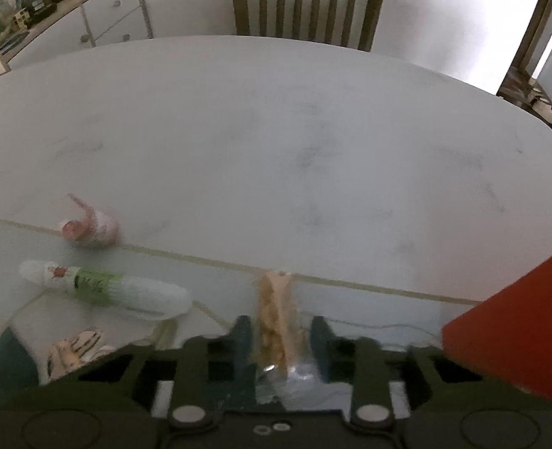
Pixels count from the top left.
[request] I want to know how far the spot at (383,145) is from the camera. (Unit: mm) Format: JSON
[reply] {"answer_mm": 229}
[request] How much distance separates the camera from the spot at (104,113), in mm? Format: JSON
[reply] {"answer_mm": 260}
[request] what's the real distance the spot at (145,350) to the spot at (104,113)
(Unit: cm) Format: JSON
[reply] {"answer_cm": 26.5}
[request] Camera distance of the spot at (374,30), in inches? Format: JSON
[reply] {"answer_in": 28.2}
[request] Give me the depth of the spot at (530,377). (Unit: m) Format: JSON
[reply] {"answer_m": 0.076}
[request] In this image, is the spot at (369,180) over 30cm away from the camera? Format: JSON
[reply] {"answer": false}
